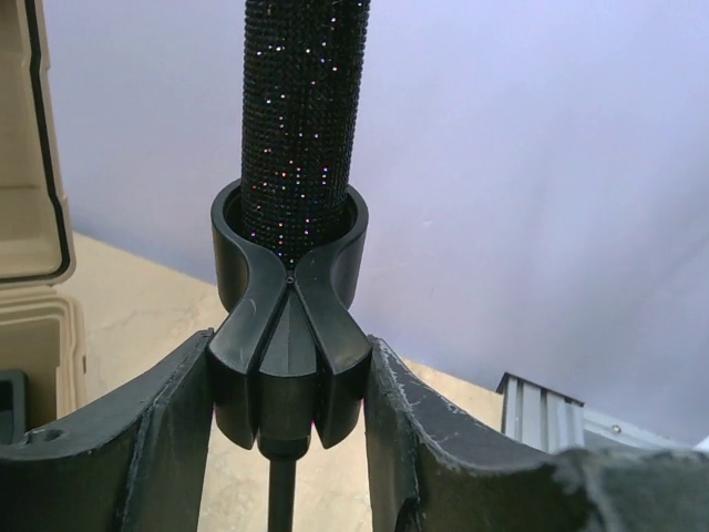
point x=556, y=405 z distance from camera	24 in.
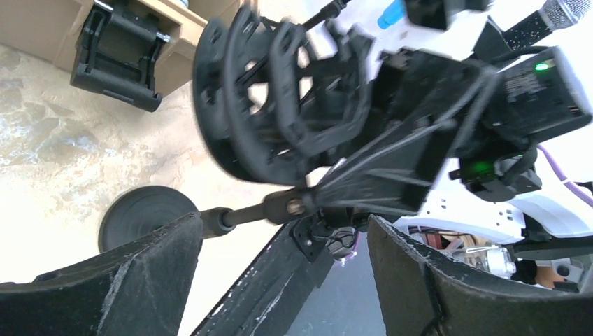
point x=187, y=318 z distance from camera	14 in.
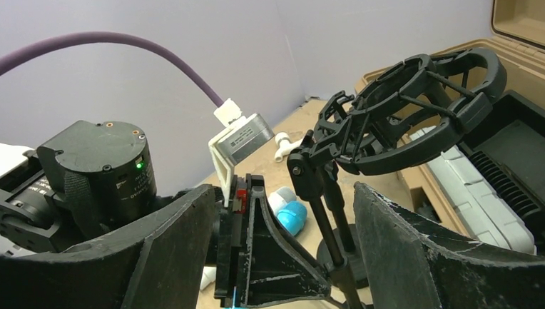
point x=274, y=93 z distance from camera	39 in.
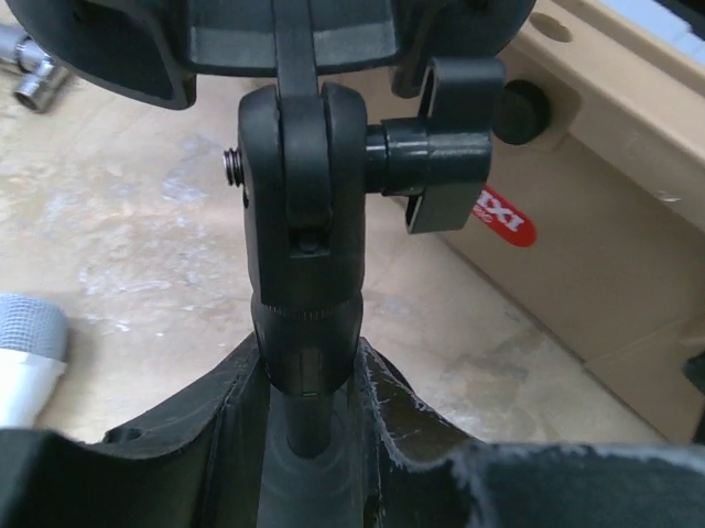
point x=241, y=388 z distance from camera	4 in.
